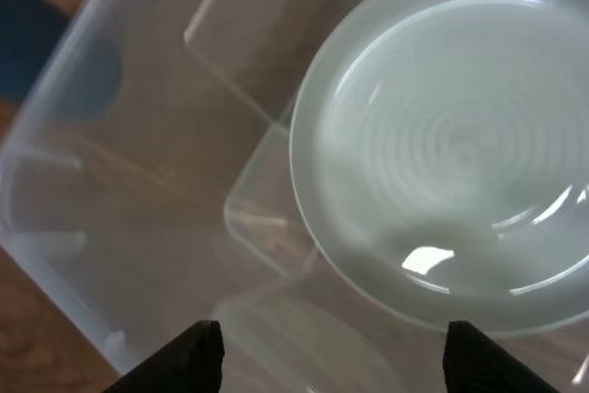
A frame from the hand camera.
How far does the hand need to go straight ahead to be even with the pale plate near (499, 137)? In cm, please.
14.6

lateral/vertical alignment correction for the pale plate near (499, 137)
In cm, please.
9.4 right, then 0.9 up

